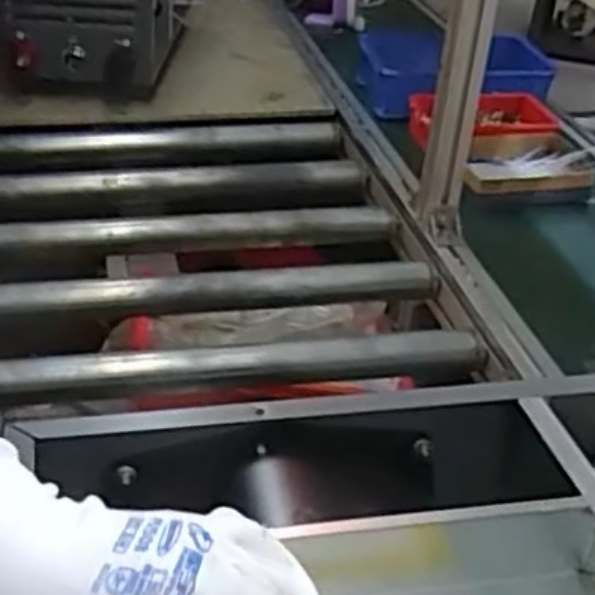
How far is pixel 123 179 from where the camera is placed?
1.35 metres

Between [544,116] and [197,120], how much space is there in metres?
0.56

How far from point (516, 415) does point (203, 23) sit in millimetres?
1616

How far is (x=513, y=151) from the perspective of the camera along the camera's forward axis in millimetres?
1395

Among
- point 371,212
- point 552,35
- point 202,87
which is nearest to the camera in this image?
point 371,212

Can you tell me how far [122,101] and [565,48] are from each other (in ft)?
3.36

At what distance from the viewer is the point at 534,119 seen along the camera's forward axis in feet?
4.79

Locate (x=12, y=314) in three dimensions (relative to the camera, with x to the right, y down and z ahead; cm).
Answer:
(-34.6, 2.1, 107.9)

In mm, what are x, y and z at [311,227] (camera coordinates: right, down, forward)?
(19, -98, 1287)

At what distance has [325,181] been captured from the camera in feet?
4.63

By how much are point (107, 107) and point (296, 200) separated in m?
0.42

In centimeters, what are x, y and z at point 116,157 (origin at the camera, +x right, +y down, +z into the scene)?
(-29.8, -23.1, 147.6)

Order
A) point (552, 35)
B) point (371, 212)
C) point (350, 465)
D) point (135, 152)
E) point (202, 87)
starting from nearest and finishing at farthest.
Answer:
point (350, 465)
point (371, 212)
point (135, 152)
point (202, 87)
point (552, 35)

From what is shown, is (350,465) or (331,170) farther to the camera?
(331,170)

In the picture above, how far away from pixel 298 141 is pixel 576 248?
1.728 feet

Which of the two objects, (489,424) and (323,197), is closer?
(489,424)

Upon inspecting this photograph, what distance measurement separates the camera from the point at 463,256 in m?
1.17

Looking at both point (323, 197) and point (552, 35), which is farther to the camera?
point (552, 35)

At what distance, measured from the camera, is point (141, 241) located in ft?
4.08

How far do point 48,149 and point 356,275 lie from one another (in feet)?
1.99

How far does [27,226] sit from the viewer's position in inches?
47.20

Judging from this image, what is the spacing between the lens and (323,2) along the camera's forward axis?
6.807ft

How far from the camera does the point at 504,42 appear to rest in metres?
1.75
